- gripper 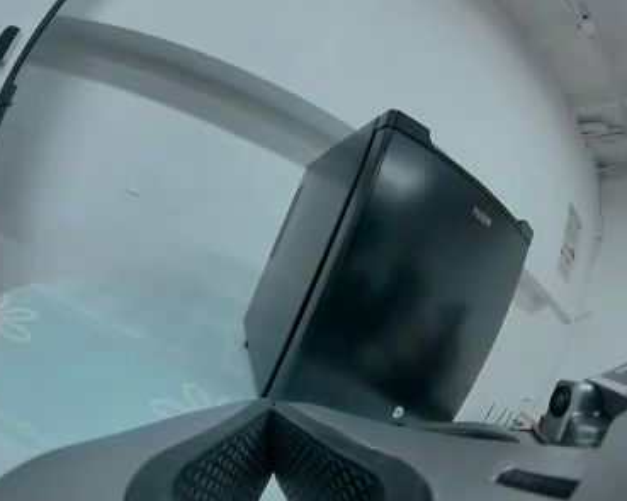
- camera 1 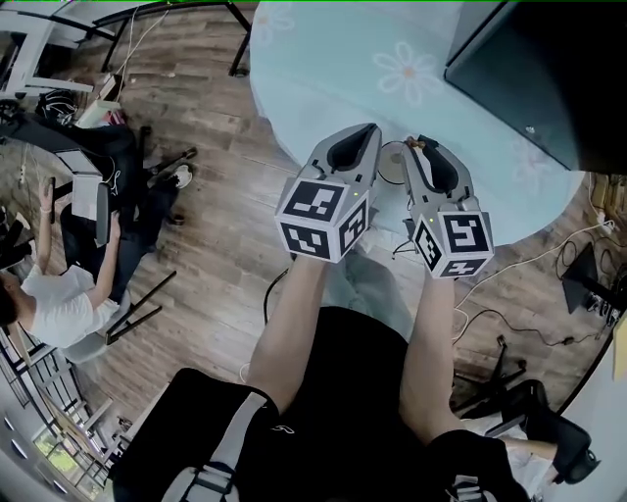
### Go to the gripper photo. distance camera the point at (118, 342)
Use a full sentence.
The range from the camera to the point at (118, 342) is 33.0 centimeters.

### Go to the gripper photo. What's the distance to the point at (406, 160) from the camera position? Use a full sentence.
From where the picture was taken, the point at (406, 160) is about 33.1 centimeters away.

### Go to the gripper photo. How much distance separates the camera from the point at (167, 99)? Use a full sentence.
The distance from the camera to the point at (167, 99) is 73.8 centimeters.

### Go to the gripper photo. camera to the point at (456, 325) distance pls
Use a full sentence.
The photo places the point at (456, 325) at a depth of 38.7 centimeters.

